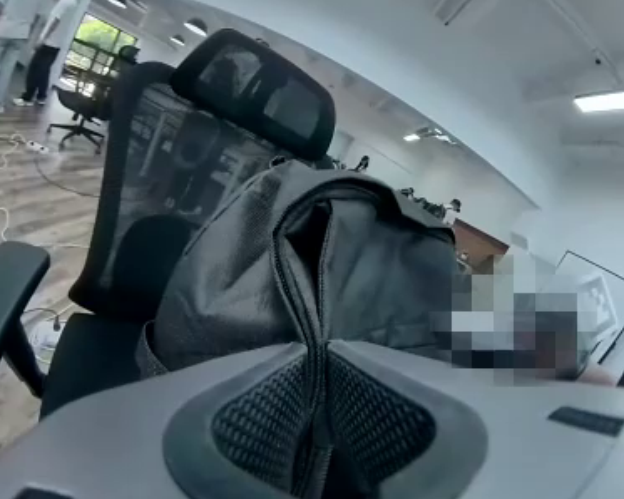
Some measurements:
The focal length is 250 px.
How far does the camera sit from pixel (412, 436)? Around 65 mm.
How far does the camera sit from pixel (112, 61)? Around 1777 mm.
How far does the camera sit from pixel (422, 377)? Around 72 mm.
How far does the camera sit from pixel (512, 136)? Around 2497 mm.
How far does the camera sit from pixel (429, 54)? Around 2205 mm.
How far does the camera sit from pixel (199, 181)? Around 483 mm.
